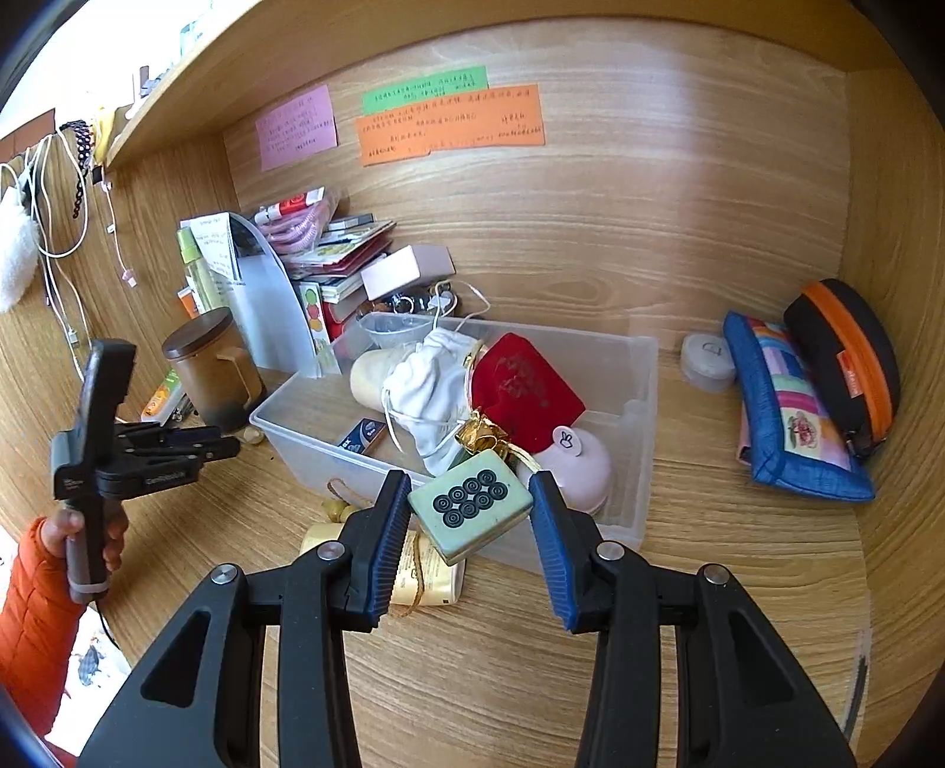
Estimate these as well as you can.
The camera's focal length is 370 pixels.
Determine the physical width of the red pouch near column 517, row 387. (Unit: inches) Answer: Approx. 2.5 inches
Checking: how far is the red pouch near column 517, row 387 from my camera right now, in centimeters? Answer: Approx. 21.6 centimeters
